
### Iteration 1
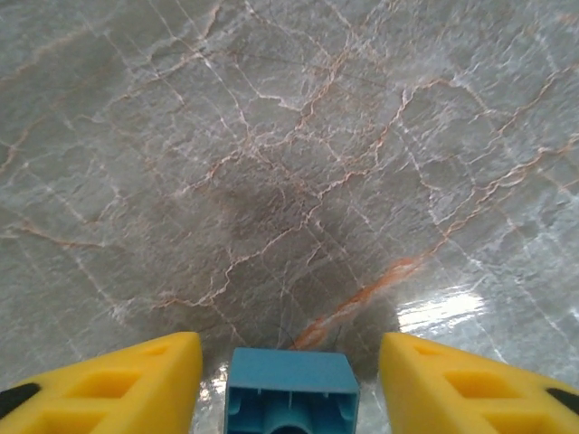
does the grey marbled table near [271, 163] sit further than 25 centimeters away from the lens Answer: nope

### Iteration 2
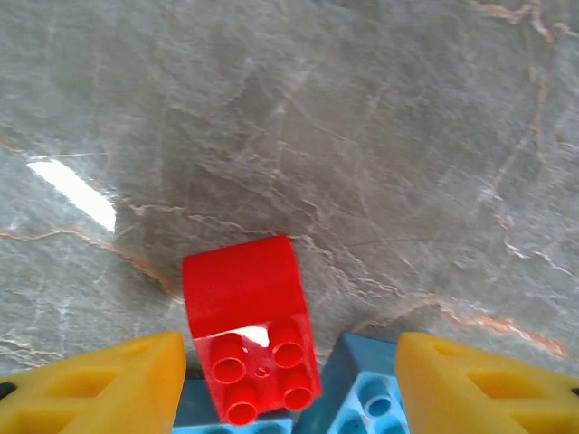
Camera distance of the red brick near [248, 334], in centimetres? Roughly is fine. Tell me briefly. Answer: About 10 centimeters.

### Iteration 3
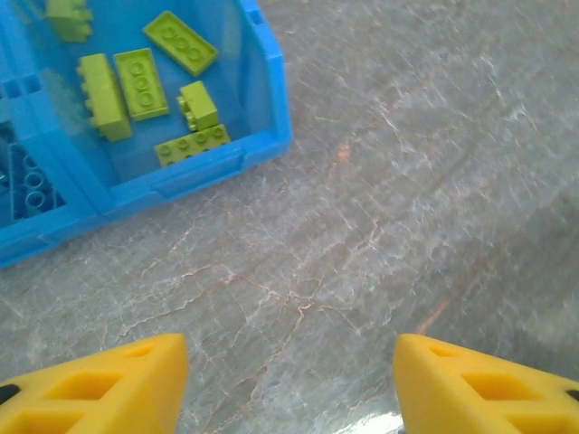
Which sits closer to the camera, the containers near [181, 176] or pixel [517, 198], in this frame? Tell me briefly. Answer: That's the containers near [181, 176].
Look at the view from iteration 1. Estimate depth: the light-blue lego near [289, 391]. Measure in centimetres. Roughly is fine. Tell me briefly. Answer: Approximately 9 centimeters.

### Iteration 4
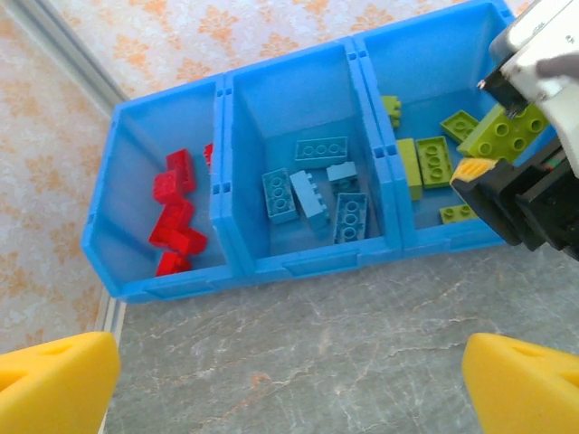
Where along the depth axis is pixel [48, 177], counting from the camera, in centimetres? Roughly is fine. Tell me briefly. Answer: Roughly 46 centimeters.
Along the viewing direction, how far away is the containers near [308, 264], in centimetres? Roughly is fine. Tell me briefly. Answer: It's 34 centimeters away.
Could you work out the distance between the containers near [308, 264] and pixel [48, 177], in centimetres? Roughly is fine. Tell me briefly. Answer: Close to 37 centimeters.
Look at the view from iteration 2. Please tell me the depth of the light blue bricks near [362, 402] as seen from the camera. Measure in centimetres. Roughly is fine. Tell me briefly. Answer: Maybe 11 centimeters.
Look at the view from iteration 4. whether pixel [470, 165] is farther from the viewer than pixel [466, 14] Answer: nope
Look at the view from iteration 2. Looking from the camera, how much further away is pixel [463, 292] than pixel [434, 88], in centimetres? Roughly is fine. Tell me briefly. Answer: Around 3 centimeters, I think.
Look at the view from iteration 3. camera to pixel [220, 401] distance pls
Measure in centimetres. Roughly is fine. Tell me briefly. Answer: About 28 centimeters from the camera.
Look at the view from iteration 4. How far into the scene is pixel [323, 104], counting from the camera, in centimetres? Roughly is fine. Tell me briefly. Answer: Somewhere near 46 centimeters.
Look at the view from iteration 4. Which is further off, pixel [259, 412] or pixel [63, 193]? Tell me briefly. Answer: Looks like pixel [63, 193].
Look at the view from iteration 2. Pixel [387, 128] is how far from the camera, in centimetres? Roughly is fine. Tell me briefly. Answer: That's 10 centimeters.
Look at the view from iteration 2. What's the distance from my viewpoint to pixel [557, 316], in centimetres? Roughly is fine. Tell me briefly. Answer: Somewhere near 14 centimeters.
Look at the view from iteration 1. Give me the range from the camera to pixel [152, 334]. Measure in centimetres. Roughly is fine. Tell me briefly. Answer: Maybe 10 centimeters.
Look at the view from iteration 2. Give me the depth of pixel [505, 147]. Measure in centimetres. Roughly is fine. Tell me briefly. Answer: Looks like 11 centimeters.
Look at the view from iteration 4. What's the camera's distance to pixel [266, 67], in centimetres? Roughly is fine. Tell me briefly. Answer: The camera is 41 centimeters from pixel [266, 67].
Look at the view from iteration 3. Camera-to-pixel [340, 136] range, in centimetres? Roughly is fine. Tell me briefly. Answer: 35 centimeters.
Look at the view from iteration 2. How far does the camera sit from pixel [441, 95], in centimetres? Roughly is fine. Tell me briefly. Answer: Maybe 10 centimeters.
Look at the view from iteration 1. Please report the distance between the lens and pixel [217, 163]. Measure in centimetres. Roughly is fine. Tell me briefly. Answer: It's roughly 10 centimeters from the lens.
